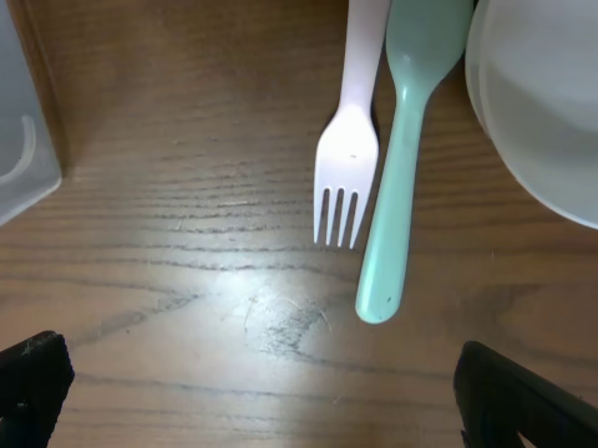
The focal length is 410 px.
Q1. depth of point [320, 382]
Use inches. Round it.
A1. ~9 in

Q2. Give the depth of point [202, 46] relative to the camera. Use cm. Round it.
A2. ~16 cm

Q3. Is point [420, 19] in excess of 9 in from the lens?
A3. no

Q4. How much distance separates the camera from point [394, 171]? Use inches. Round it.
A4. ~7 in

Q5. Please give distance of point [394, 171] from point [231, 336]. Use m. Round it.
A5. ~0.12 m

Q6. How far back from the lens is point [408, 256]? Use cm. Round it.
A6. ~19 cm

